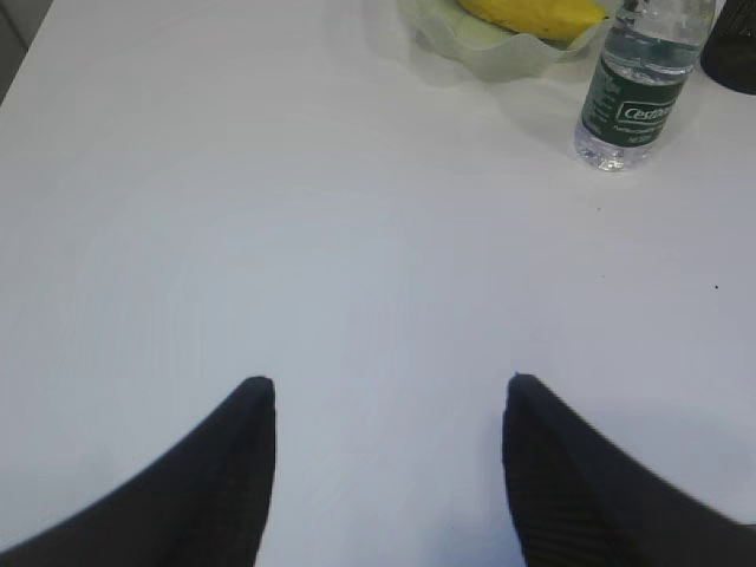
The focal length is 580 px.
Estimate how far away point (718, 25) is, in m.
0.510
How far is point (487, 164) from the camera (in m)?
0.468
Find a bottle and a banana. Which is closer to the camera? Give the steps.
Bottle: at (657, 36), depth ≈ 36.7 cm
Banana: at (560, 20), depth ≈ 52.4 cm
Compare the depths: 36.7 < 52.4
Closer: bottle
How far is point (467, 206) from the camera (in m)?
0.442
